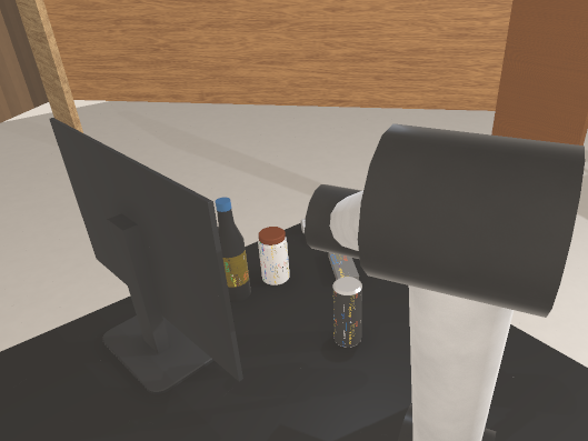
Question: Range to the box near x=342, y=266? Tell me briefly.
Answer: Close to 109.7 centimetres.

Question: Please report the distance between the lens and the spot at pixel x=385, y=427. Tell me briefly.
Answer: Maybe 74.2 centimetres.

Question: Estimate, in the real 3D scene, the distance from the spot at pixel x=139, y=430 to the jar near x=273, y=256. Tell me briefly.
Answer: About 41.9 centimetres.

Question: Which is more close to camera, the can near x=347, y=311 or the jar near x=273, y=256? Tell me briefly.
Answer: Closer: the can

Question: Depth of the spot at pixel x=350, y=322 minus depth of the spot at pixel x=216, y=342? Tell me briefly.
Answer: by 11.8 centimetres

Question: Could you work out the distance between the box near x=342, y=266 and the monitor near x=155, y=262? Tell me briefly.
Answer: About 45.0 centimetres apart.

